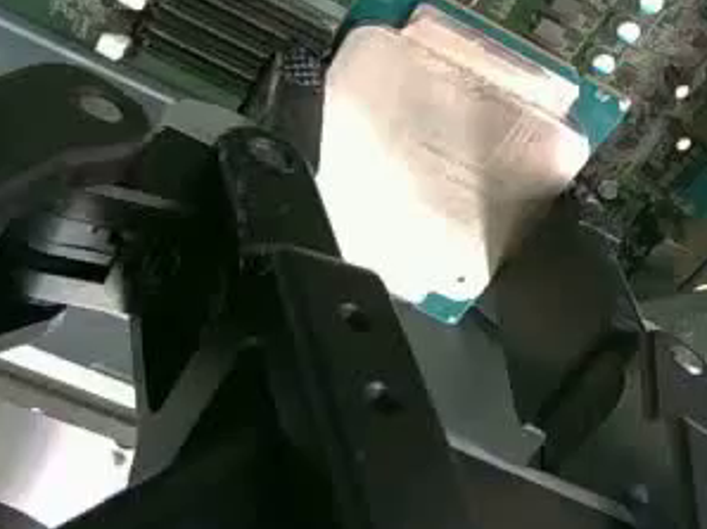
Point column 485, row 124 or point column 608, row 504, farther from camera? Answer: point column 485, row 124
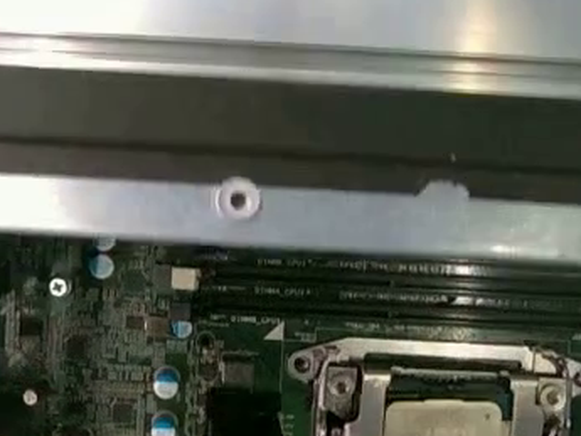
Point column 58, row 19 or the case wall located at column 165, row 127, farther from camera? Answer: point column 58, row 19
